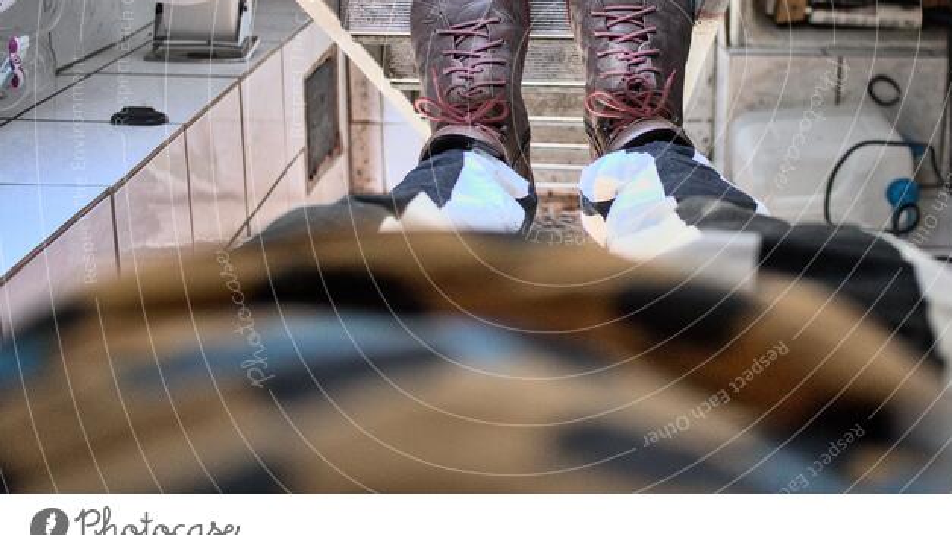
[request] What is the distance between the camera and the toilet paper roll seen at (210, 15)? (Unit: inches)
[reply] 87.6 in or so.
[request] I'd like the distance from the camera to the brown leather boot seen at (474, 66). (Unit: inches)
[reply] Its depth is about 73.4 in.
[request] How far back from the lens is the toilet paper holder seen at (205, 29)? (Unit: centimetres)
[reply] It's 223.1 cm away.
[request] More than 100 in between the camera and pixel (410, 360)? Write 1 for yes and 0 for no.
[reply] 0
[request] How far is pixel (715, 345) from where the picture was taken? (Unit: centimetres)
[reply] The camera is 153.6 cm from pixel (715, 345).
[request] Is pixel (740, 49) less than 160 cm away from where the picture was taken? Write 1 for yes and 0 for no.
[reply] 0
